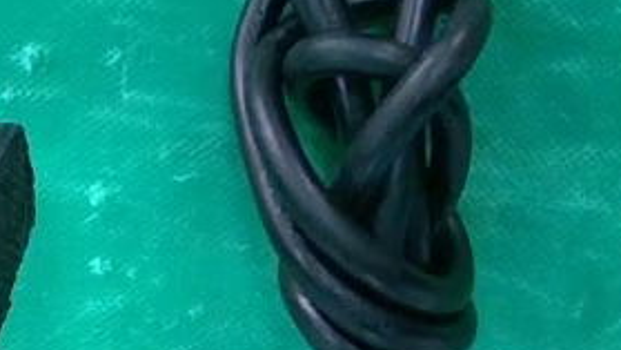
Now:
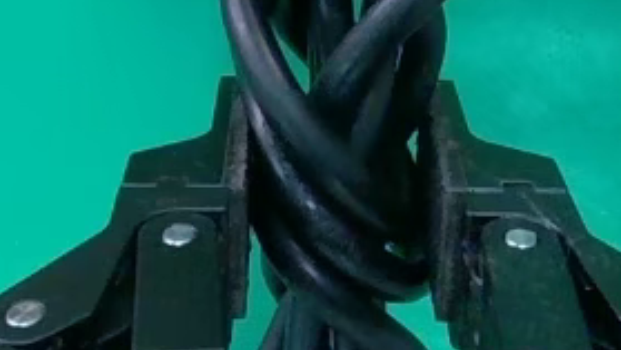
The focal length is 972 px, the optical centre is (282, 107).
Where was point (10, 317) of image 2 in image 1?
on the gripper
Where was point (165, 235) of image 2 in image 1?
on the gripper
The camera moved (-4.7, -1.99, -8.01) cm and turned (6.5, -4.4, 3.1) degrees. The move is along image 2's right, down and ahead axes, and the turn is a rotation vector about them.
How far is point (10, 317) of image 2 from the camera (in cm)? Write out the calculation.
Match in image 1: it moves with the camera, so can't triangulate
Depth by eye ~ 11.0 cm
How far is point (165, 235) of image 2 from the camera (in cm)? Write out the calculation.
Match in image 1: it moves with the camera, so can't triangulate
Depth by eye ~ 12.0 cm
